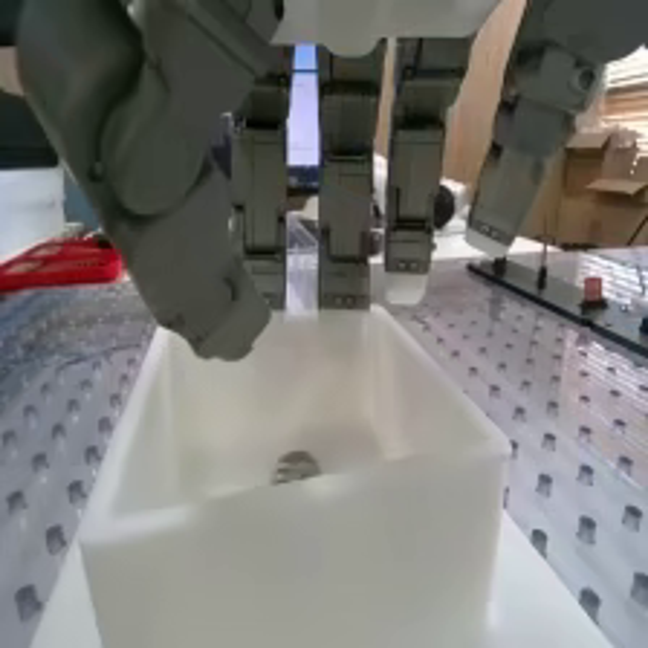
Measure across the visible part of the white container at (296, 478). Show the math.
True size ≈ 10.8 cm
Endpoints: (99, 478), (504, 478)
Size in the image = 504 - 99 = 405 px
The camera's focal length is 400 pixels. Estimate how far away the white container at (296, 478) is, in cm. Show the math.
Depth = focal length × true size / size in the image = 400 × 10.8 / 405 = 10.7 cm
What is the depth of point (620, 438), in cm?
22.2
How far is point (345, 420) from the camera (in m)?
0.206
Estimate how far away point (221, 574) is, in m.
0.096
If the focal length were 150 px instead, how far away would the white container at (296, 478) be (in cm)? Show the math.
Depth = focal length × true size / size in the image = 150 × 10.8 / 405 = 4.0 cm
